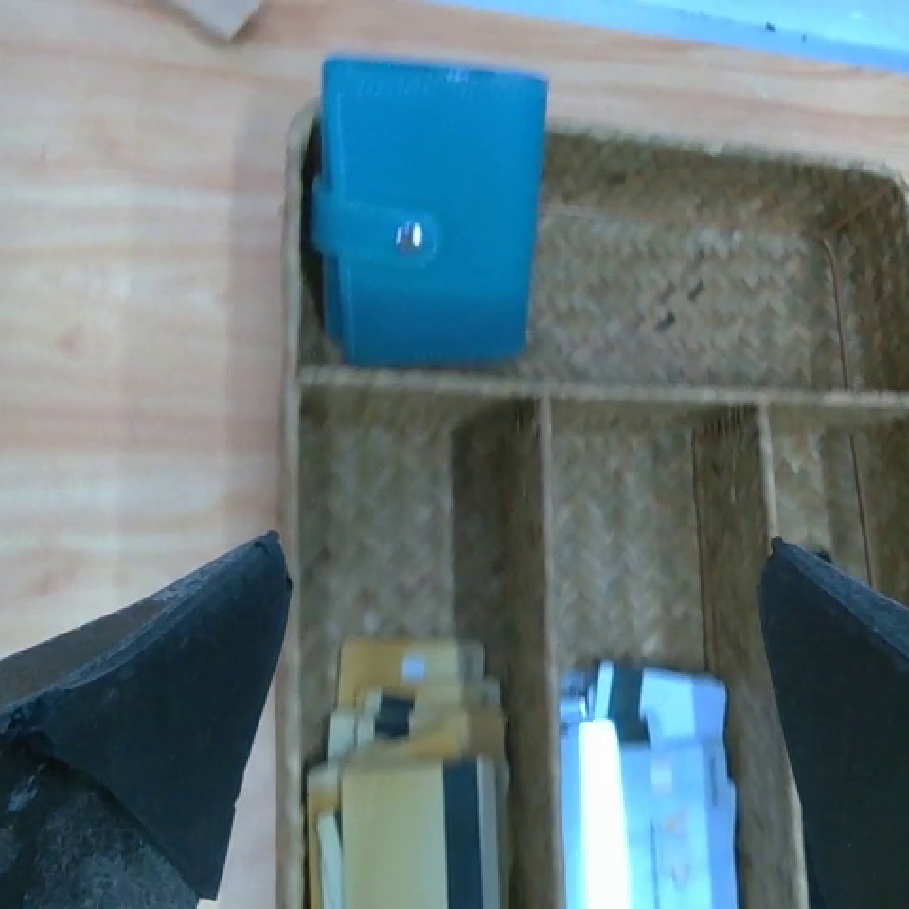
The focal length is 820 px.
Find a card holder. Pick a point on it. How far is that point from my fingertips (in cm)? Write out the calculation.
Where the fingertips would meet: pixel (524, 558), depth: about 14.9 cm
Card holder: pixel (425, 194), depth: about 28.7 cm
Ahead = object depth - fingertip depth = 28.7 - 14.9 = 13.8 cm
Right of the fingertips: about -3.6 cm
Down from the fingertips: about -11.2 cm
Total distance = sqrt(ahead^2 + right^2 + down^2) = sqrt(13.8^2 + (-3.6)^2 + (-11.2)^2) = 18.1 cm
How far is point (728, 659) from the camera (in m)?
0.324
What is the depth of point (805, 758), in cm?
12.4
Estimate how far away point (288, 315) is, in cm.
26.5
